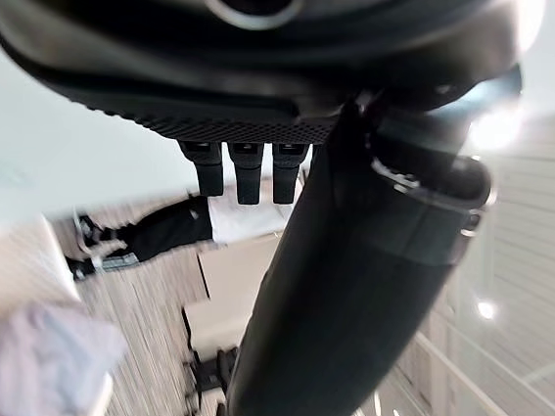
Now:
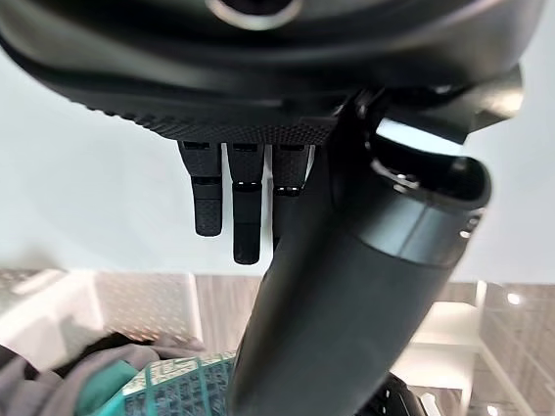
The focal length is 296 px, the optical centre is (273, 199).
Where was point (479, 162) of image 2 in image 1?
on the gripper
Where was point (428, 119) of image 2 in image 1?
on the gripper
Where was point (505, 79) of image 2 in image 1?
on the gripper
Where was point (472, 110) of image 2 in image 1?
on the gripper
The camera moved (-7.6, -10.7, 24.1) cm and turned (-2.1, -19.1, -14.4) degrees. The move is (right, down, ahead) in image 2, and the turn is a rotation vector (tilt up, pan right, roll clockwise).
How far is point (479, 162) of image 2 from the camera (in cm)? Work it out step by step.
Same point in image 1: it moves with the camera, so can't triangulate
Depth ≈ 6.2 cm
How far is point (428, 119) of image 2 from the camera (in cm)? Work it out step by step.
Same point in image 1: it moves with the camera, so can't triangulate
Depth ≈ 6.0 cm
